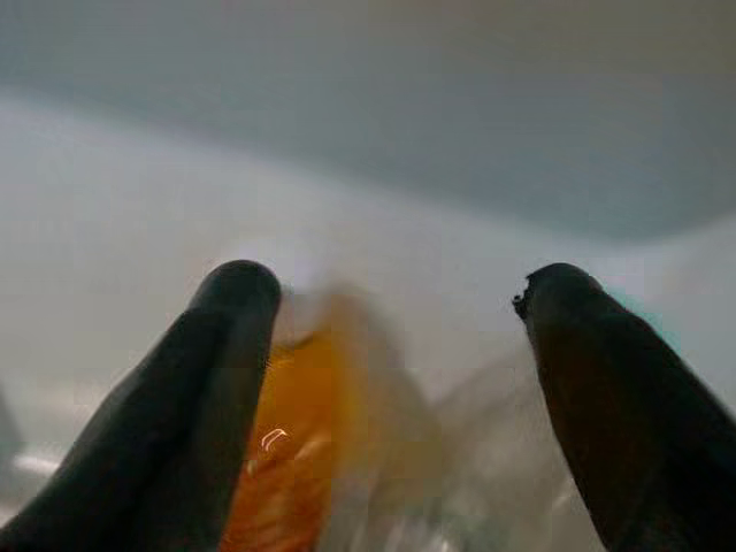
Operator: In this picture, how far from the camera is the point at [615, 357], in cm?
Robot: 6.8cm
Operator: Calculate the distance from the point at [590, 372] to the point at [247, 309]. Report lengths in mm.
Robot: 56mm
